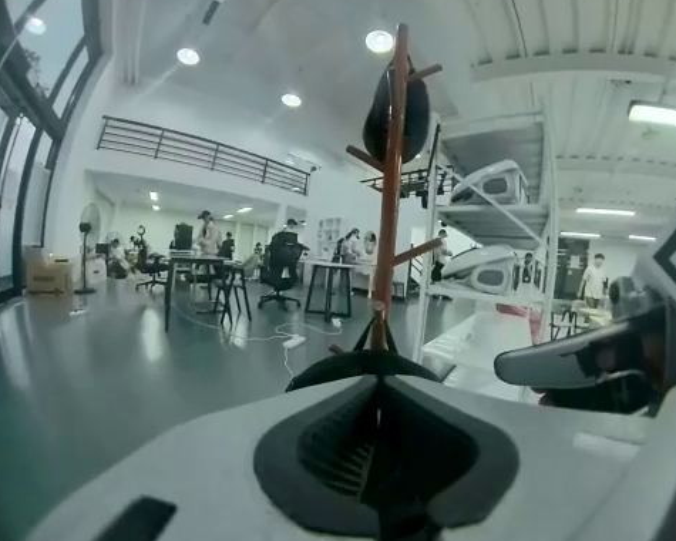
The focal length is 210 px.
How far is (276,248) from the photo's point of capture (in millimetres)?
3021

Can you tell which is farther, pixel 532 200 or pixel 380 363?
pixel 532 200

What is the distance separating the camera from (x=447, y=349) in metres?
1.10

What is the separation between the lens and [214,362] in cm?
154.6

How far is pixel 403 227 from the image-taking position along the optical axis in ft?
14.89

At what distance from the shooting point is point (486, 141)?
881 millimetres

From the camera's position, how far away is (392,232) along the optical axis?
36.1 cm

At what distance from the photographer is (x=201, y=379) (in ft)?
4.26

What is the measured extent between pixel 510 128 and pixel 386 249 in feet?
3.38

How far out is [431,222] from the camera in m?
0.99

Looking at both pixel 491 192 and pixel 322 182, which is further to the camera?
pixel 322 182

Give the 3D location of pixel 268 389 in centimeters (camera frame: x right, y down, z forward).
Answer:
(-46.8, 75.7, 127.9)

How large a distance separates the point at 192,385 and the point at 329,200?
17.540 ft

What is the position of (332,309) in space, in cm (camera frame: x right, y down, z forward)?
(-9.2, 58.5, 318.7)

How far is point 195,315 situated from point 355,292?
313.1cm

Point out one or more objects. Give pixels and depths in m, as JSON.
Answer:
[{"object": "coat rack", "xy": [392, 182], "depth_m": 0.357}]

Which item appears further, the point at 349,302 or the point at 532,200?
the point at 349,302

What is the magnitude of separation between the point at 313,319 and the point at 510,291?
234.7 cm
